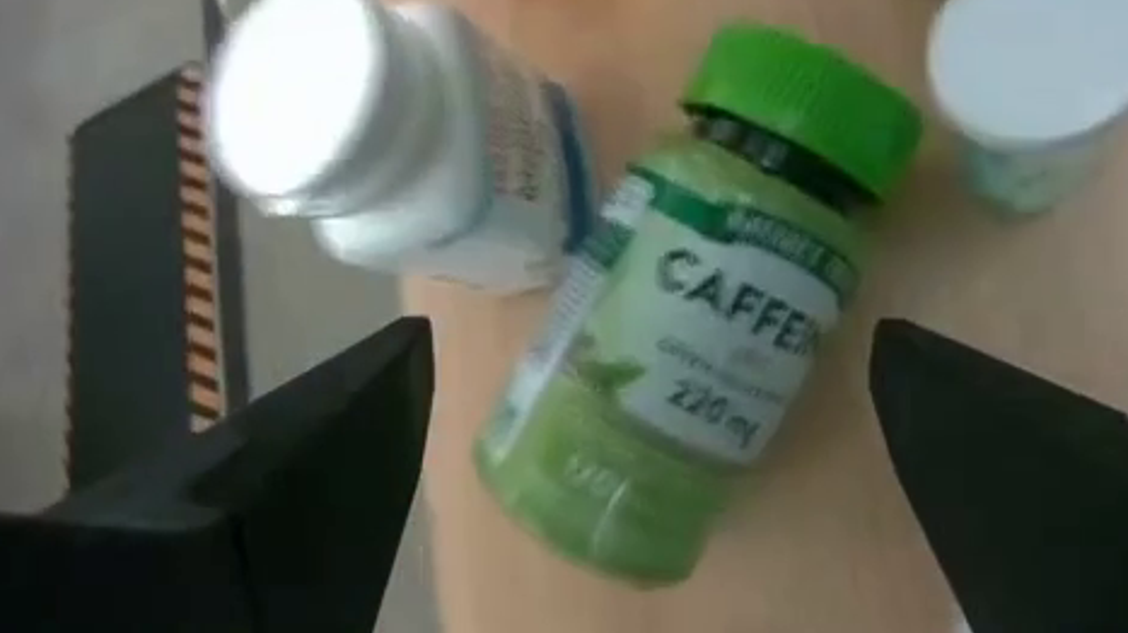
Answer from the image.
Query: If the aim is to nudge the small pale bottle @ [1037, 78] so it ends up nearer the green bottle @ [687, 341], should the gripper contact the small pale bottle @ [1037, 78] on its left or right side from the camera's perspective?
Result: right
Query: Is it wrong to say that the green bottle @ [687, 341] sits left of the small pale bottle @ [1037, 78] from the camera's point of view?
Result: no
